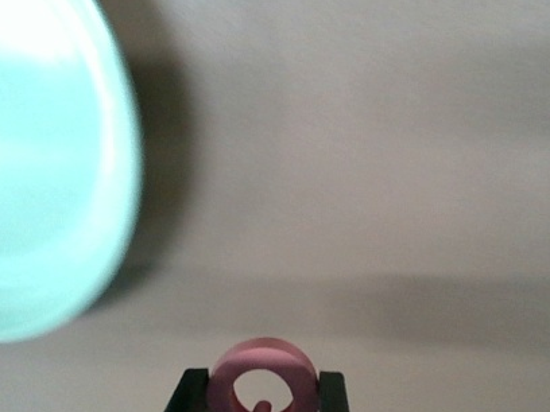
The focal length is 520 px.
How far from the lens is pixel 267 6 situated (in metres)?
0.188

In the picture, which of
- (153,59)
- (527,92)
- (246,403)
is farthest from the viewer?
(246,403)

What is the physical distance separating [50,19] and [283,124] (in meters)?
0.097

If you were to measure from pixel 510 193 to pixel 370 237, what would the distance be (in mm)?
55

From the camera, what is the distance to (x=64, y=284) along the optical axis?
0.237 metres

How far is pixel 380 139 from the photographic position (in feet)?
0.640

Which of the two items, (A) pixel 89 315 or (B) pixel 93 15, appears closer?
(B) pixel 93 15

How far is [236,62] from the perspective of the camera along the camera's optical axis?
198 mm

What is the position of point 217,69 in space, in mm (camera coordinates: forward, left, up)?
(200, 22, 52)

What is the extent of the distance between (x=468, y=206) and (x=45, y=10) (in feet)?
0.581

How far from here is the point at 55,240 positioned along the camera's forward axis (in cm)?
23.6

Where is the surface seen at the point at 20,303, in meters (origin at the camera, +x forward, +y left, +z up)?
(0.245, 0.118, -0.046)

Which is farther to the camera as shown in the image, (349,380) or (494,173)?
(349,380)

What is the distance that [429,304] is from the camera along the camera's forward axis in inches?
8.39

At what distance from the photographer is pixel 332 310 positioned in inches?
8.82

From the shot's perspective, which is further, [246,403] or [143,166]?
[246,403]

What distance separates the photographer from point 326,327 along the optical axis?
22.8cm

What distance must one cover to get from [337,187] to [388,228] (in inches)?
1.03

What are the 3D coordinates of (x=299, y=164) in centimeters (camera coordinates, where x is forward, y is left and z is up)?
(20.6, -1.0, 1.6)

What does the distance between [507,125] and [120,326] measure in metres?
0.192

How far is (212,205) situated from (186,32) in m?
0.068

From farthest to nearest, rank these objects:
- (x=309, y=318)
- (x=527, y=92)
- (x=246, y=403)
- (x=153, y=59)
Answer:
(x=246, y=403), (x=309, y=318), (x=153, y=59), (x=527, y=92)

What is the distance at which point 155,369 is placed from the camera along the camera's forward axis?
257mm
